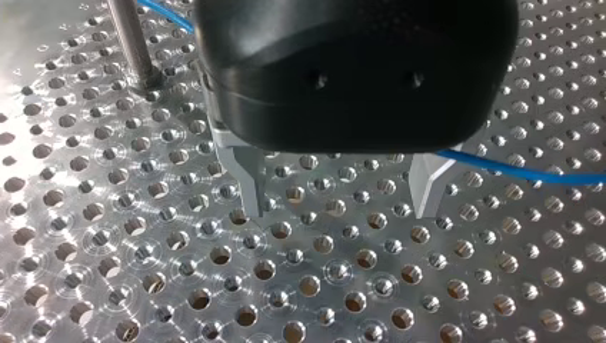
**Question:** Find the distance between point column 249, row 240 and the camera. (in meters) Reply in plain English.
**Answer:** Along the camera's viewing axis, point column 249, row 240 is 0.192 m out.

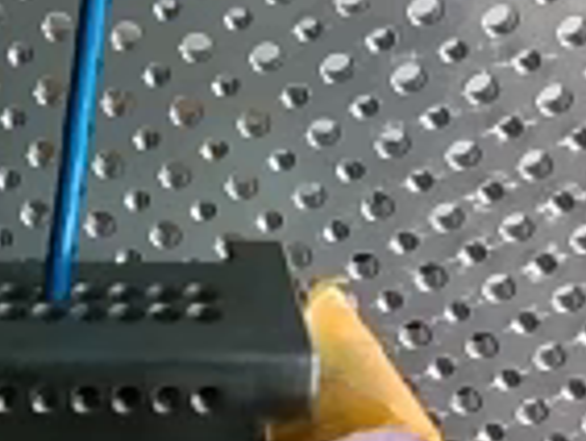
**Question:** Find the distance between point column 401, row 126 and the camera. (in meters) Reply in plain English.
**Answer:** Along the camera's viewing axis, point column 401, row 126 is 0.369 m out.

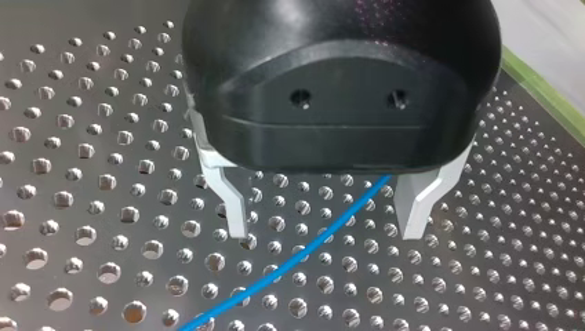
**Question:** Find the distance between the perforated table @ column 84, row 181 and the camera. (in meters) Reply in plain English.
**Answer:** Along the camera's viewing axis, the perforated table @ column 84, row 181 is 0.191 m out.

